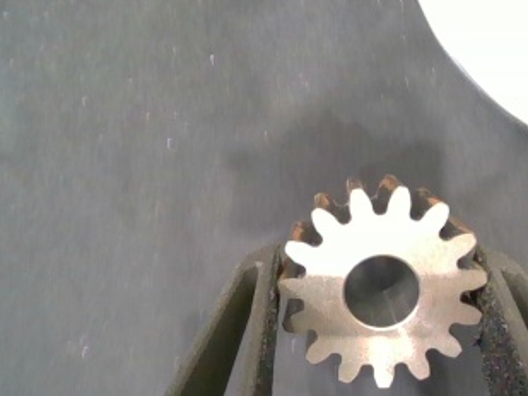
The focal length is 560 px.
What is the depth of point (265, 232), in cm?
15.8
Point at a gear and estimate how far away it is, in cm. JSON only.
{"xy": [390, 321], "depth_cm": 12.0}
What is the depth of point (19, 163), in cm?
15.2
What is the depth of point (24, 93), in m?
0.15
